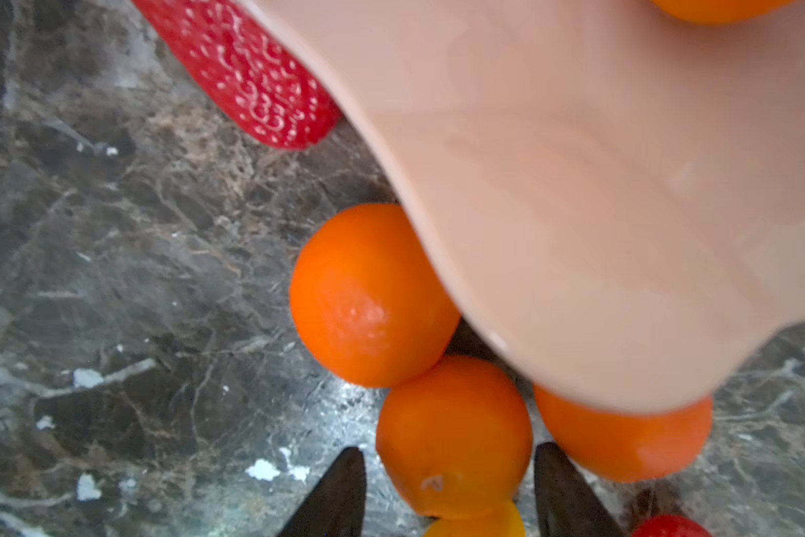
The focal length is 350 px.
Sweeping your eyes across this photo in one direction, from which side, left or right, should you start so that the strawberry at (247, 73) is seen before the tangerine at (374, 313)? Left
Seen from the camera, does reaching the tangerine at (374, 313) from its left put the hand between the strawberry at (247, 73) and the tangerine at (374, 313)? Yes
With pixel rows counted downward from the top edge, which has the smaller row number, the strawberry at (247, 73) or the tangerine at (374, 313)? The strawberry
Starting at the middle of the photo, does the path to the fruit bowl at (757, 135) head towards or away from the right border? Towards
